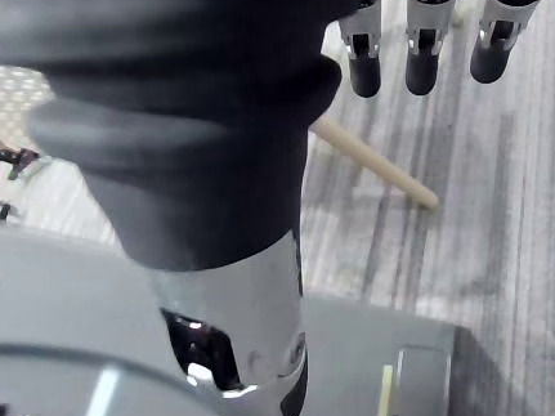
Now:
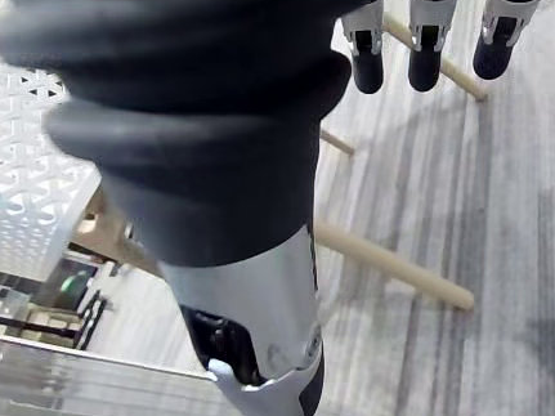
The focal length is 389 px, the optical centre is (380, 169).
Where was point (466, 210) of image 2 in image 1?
[436, 126]
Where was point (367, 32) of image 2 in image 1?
on the gripper
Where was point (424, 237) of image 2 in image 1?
[393, 148]
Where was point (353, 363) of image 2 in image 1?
[320, 254]
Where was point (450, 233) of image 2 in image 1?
[418, 146]
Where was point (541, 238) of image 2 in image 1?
[500, 152]
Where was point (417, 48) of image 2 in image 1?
on the gripper
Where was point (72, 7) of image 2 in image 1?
on the gripper
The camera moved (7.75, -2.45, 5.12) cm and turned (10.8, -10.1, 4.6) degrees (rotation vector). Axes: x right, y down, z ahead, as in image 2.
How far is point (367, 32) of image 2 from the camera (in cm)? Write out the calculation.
Match in image 1: it moves with the camera, so can't triangulate
Estimated depth ≈ 14.4 cm
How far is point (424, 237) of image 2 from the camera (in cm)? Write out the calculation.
Match in image 1: (393, 148)
Lens distortion: small
Without the rotation = (393, 148) rotated by (-10.8, 10.1, -4.6) degrees = (464, 218)
Disparity in x = 464 - 424 = 40 px
Pixels from centre = 464 - 380 = 84 px
Depth = (focal length * move right - pixels from centre * move ahead) / disparity = (389 * 7.75 - 84 * 5.12) / 40 = (3014.75 - 430.08) / 40 = 2584.67 / 40 = 64.6 cm
